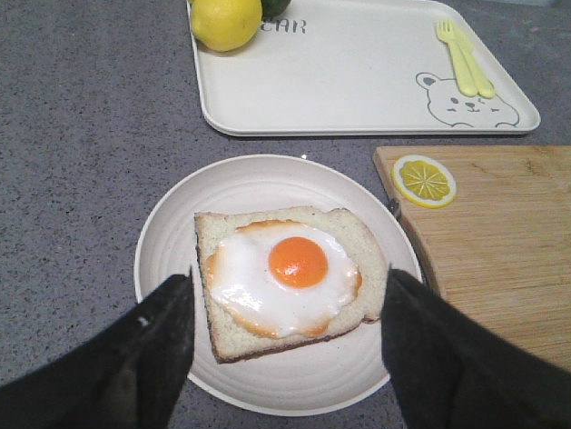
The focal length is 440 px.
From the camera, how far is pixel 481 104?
51.1 centimetres

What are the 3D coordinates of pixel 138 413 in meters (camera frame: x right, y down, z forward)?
(-0.026, 0.035, 0.081)

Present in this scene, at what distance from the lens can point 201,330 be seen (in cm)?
29.0

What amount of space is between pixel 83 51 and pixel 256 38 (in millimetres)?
184

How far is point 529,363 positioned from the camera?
2.92 inches

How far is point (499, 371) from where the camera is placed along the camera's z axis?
0.072 metres

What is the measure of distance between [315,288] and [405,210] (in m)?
0.119

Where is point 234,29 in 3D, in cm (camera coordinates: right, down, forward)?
(-5.2, -18.7, 44.6)

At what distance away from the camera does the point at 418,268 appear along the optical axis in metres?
0.325

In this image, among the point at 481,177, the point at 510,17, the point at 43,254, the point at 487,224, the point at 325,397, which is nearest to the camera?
the point at 325,397

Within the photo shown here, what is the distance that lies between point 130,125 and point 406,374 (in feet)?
1.164

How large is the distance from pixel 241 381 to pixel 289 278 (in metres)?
0.070

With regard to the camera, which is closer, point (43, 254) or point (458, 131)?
point (43, 254)

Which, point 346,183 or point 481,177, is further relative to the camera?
point 481,177

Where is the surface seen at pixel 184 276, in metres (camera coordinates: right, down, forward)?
(-0.024, 0.015, 0.106)

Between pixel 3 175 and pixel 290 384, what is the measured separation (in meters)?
0.261

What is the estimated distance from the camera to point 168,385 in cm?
9.3

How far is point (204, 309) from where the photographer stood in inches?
11.75

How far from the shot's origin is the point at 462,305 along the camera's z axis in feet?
1.078

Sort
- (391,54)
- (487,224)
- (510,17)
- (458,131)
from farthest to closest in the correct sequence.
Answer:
(510,17) > (391,54) > (458,131) > (487,224)

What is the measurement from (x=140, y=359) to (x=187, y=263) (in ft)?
0.798

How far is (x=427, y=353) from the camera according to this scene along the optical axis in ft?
0.296
